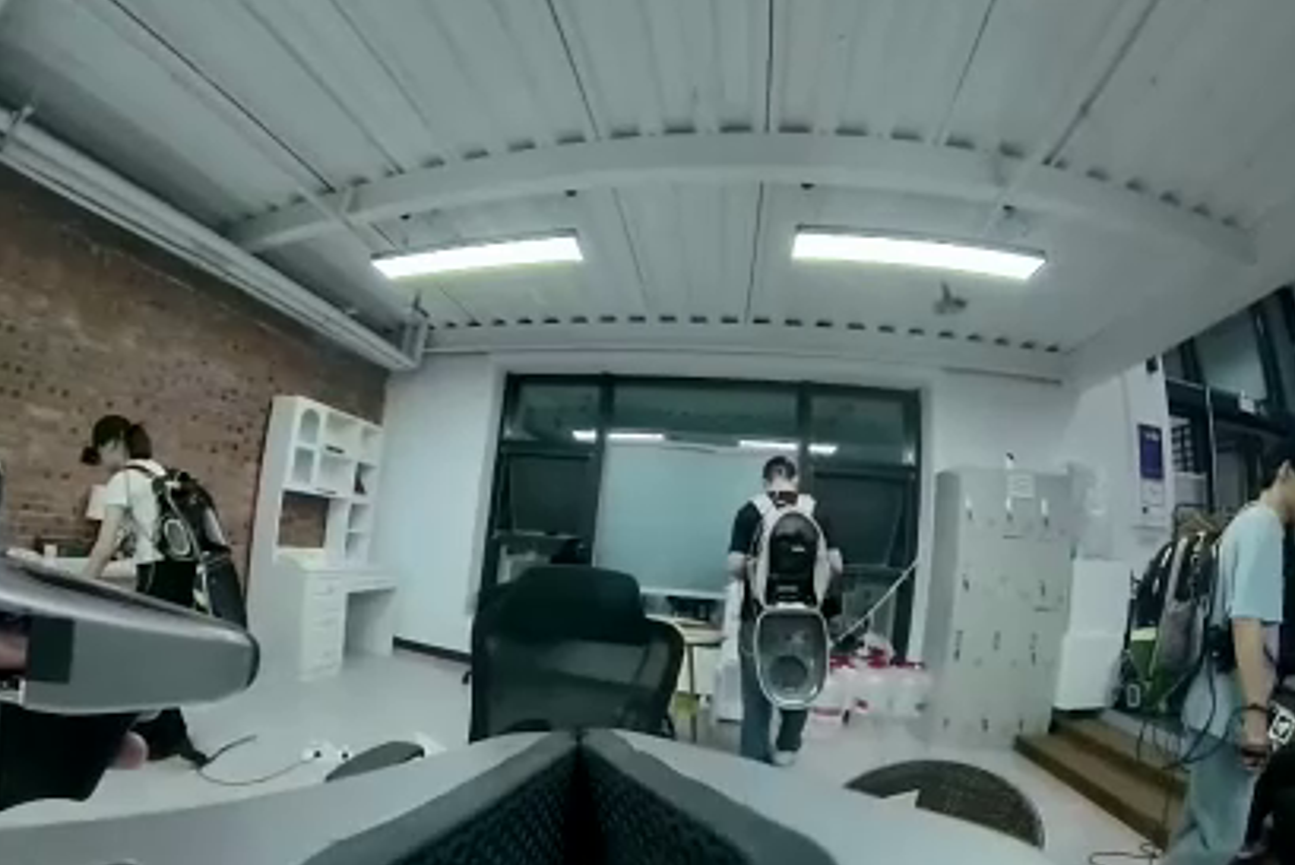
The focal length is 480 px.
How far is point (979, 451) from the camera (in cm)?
292.6
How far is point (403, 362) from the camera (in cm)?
394.3
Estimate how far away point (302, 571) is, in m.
2.794
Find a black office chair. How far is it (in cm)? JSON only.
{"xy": [577, 654], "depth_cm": 108.8}
